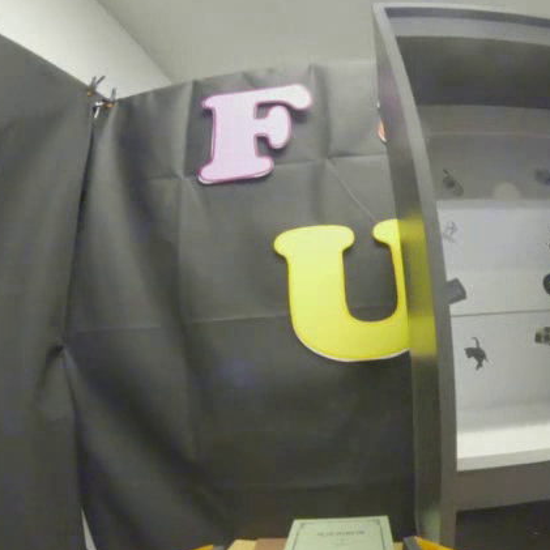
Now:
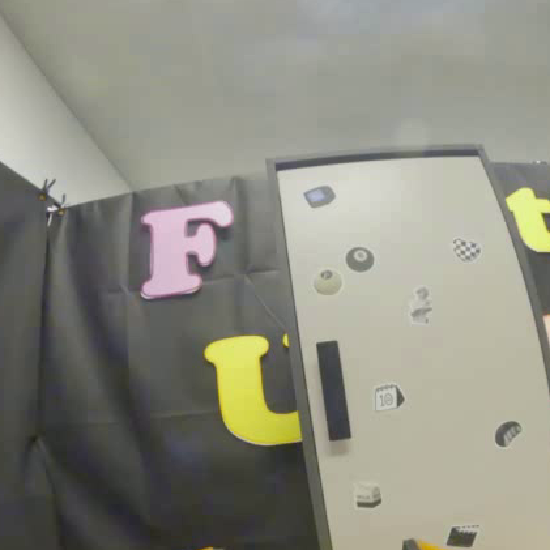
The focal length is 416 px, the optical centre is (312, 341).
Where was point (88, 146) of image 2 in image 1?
[137, 53]
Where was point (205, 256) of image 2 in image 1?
[278, 139]
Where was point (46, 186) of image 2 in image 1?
[93, 82]
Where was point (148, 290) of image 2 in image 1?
[207, 174]
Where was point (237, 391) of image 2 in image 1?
[312, 291]
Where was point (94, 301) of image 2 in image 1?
[142, 188]
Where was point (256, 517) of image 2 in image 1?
[327, 453]
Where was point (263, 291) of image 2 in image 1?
[348, 177]
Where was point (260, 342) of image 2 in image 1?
[344, 233]
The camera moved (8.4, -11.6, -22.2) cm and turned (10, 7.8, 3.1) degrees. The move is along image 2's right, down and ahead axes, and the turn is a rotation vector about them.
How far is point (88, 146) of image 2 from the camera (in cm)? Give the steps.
Match in image 1: (137, 53)
Lens distortion: too large to triangulate
Depth ≈ 235.1 cm
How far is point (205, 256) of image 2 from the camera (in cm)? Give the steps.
Match in image 1: (278, 139)
Lens distortion: too large to triangulate
Depth ≈ 125.6 cm
